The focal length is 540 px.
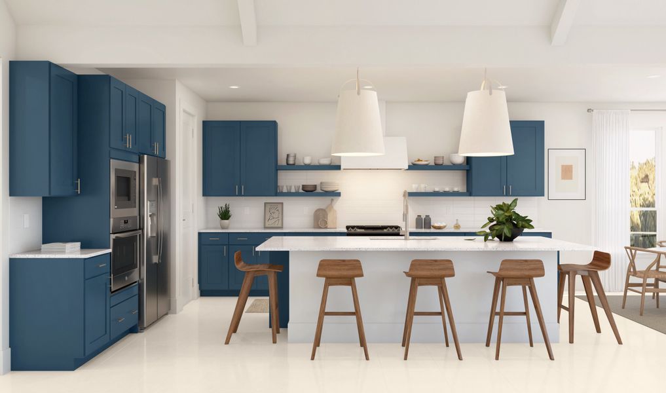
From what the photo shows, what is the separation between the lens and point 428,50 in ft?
16.1

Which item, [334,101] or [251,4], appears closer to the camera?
[251,4]

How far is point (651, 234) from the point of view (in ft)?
27.1

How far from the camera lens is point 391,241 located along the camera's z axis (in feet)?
17.8

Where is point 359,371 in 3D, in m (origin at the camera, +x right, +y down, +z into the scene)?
(0.21, 1.40, 4.31)

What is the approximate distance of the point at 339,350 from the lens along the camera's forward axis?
4.91 meters

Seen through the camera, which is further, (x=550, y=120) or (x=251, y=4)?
(x=550, y=120)

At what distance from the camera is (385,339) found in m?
5.15

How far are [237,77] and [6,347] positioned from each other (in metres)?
3.73

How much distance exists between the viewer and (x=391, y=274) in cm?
520

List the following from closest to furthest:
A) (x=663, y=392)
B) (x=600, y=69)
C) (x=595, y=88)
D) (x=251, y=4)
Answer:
(x=663, y=392) → (x=251, y=4) → (x=600, y=69) → (x=595, y=88)

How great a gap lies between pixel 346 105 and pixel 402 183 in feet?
12.0

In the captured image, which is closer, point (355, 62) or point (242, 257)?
point (355, 62)

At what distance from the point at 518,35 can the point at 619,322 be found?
3437mm

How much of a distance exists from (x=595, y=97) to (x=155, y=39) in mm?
6170

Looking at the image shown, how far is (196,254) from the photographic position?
759cm

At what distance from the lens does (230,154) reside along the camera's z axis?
7.93 meters

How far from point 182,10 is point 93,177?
168 cm

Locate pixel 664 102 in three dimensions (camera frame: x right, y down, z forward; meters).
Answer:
(5.02, -1.42, 8.19)

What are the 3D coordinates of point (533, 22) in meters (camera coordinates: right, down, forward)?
(1.81, -1.57, 4.87)

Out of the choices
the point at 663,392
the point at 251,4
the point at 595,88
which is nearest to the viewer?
the point at 663,392

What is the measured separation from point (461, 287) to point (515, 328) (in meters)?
0.64

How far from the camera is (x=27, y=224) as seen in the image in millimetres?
4582
